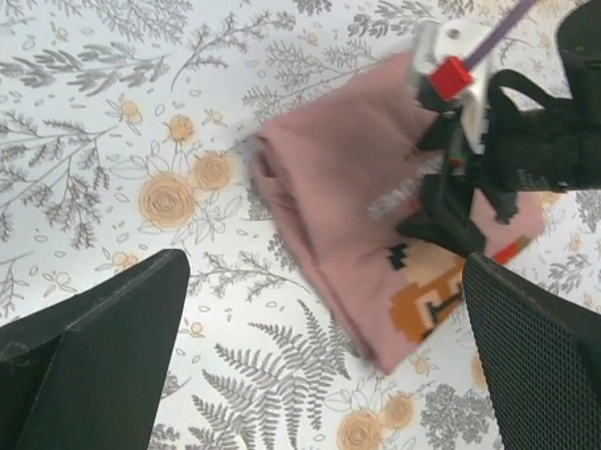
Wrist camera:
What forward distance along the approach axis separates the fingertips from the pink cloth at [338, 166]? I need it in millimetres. approximately 208 millimeters
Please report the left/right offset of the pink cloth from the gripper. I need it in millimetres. right 10 millimeters
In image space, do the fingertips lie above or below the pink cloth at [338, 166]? below
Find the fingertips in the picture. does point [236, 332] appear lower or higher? lower
